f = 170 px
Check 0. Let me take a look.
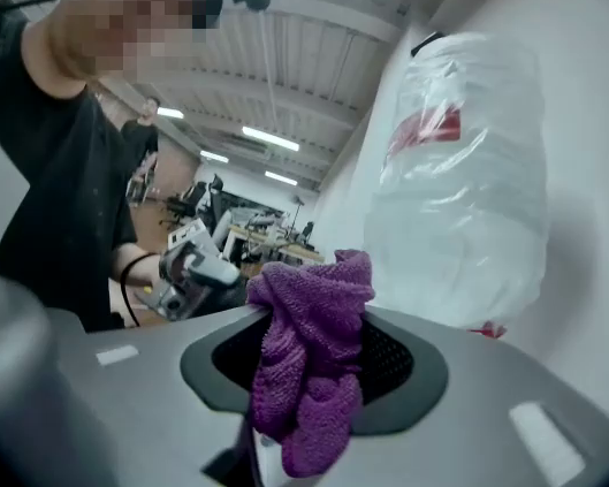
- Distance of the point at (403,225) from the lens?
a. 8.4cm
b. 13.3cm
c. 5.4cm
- b.
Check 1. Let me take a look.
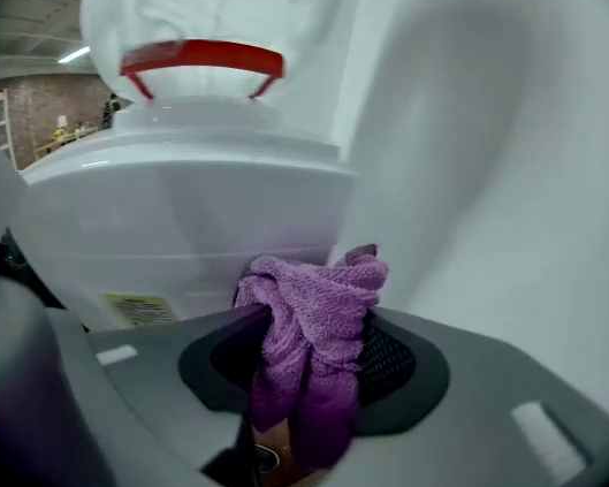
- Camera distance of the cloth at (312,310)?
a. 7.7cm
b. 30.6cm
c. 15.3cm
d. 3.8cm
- a.
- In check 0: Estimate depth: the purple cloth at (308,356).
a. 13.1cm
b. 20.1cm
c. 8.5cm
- c.
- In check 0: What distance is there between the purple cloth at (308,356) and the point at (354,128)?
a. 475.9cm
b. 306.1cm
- b.
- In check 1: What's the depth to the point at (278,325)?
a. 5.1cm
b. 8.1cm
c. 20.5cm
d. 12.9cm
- b.
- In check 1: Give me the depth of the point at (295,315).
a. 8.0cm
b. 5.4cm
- a.
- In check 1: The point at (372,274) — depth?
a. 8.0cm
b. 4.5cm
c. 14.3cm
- a.
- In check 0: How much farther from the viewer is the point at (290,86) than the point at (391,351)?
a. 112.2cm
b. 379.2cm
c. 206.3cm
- c.
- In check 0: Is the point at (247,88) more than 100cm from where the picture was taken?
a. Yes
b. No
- a.
